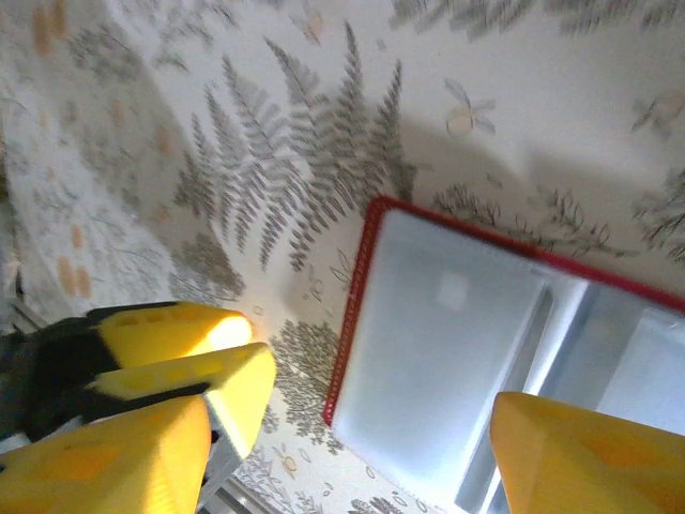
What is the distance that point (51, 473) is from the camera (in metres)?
0.065

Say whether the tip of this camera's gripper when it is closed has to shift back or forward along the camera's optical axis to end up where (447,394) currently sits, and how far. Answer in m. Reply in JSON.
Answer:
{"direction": "forward", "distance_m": 0.040}

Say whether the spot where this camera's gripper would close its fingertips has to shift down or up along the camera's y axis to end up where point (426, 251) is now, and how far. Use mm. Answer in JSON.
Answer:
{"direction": "up", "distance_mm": 37}

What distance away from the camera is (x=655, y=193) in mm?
103

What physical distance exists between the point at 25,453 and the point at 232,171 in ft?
0.509

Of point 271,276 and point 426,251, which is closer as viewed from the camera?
point 426,251

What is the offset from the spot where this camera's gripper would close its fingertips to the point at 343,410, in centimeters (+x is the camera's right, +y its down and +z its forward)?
(-0.2, 2.6, 7.4)

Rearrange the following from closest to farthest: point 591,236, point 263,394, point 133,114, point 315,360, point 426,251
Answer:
point 591,236
point 426,251
point 263,394
point 315,360
point 133,114

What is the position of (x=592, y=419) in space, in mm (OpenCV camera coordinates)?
(45, 30, 75)

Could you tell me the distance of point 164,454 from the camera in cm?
7.2

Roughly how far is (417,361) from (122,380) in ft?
0.329

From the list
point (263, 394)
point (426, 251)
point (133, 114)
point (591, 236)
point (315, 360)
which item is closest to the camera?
point (591, 236)

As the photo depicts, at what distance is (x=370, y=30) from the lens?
0.145 meters

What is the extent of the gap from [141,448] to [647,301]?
12.0 cm

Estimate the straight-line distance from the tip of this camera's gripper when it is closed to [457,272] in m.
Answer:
0.056

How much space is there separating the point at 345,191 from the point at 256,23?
8.6 centimetres

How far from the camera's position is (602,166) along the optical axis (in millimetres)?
109

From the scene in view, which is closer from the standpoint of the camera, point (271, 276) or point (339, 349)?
point (339, 349)

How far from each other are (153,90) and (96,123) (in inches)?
3.27

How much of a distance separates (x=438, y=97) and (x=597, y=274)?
7.1cm

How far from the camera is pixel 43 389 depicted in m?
0.146

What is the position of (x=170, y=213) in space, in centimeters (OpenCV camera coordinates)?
(-10.4, -2.5, 24.7)

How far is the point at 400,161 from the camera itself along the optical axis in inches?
5.74

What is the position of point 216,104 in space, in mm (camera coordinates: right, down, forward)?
(-63, -75, 204)

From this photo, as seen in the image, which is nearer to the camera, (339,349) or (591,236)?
(591,236)

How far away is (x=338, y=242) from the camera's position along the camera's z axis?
0.169 m

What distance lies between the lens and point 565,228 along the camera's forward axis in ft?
0.382
